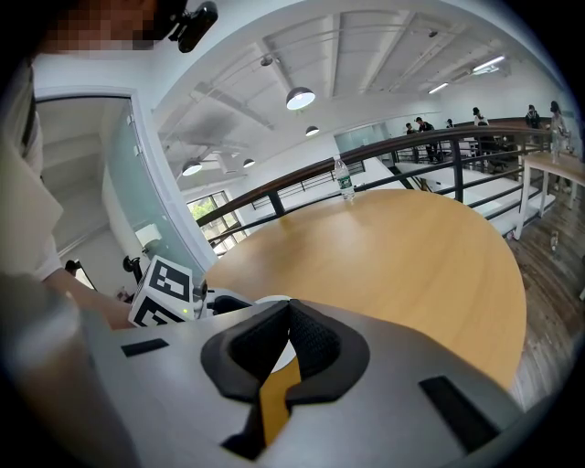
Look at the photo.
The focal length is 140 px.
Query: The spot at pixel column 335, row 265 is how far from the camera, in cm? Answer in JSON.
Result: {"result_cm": 31.0}
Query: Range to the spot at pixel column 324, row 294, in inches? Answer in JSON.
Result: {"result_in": 9.8}
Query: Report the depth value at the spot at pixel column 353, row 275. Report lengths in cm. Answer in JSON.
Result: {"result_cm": 26.2}
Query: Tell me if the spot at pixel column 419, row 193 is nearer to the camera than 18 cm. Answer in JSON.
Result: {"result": false}
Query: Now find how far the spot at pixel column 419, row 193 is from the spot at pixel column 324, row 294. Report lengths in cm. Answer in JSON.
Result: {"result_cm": 57.3}
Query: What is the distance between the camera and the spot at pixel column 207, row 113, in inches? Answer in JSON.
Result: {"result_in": 106.7}
